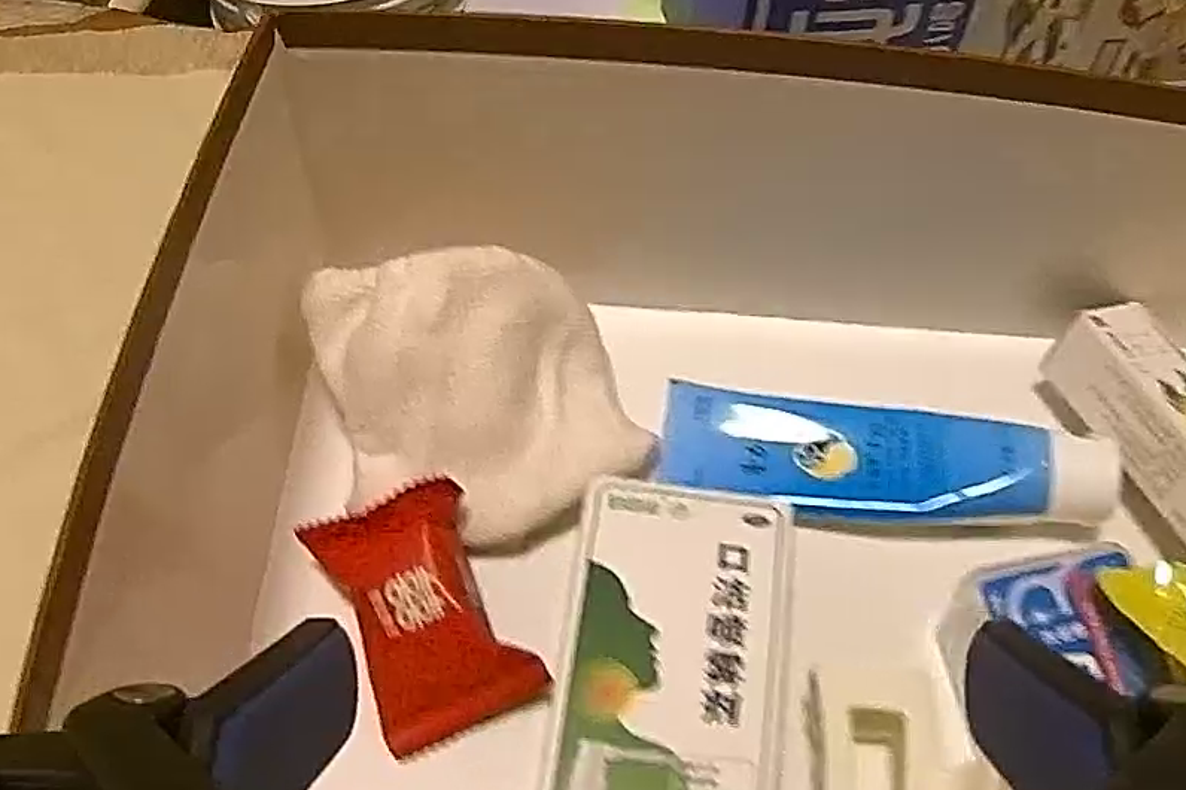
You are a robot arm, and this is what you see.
Looking at the image, the blue tube at (x=842, y=459) is positioned relative to the green-and-white medicine box at (x=660, y=789) in this vertical direction: up.
The green-and-white medicine box at (x=660, y=789) is placed, relative to the blue tube at (x=842, y=459), to the left in this shot.
Moving the green-and-white medicine box at (x=660, y=789) over to the red candy at (x=437, y=668) requires a horizontal shift in the frame to the left.
The green-and-white medicine box at (x=660, y=789) is the target; the vertical direction the red candy at (x=437, y=668) needs to travel in the image is down.
